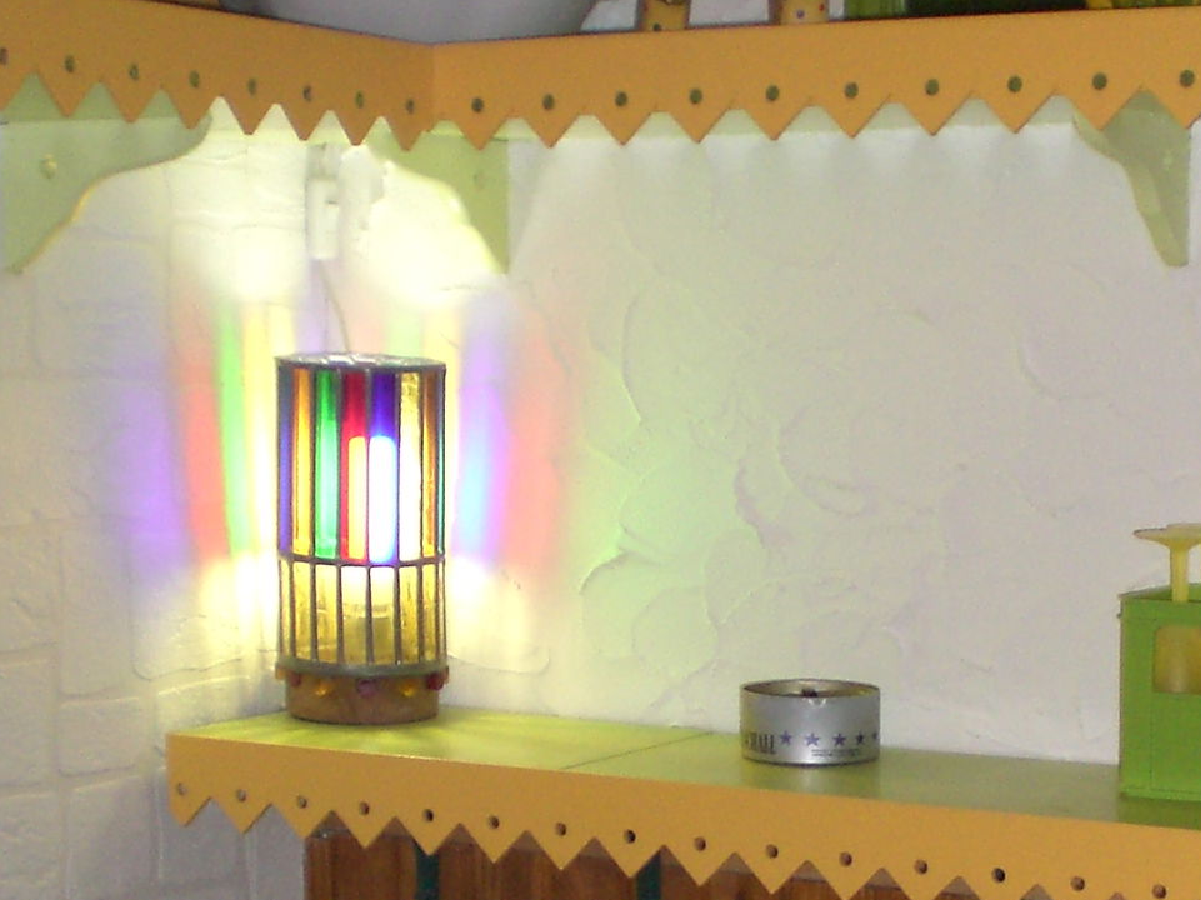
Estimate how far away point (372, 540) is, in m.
2.20
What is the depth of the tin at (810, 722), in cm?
208.8
